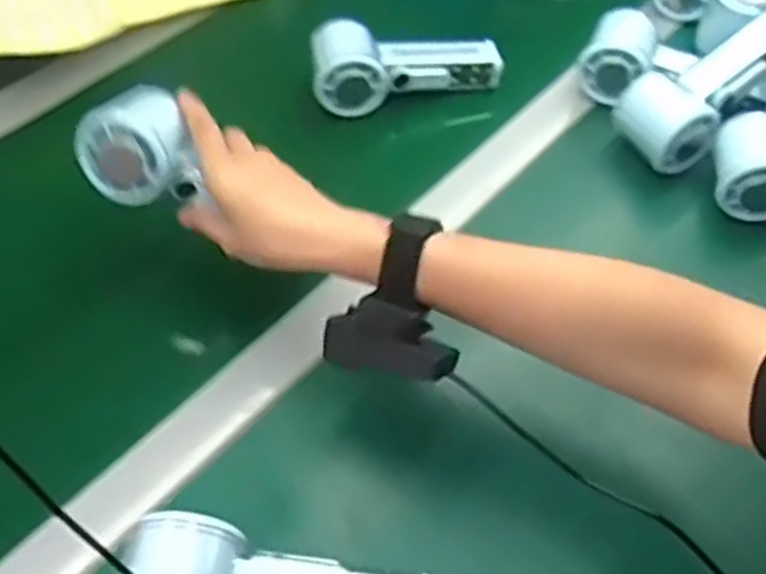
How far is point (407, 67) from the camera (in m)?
0.649
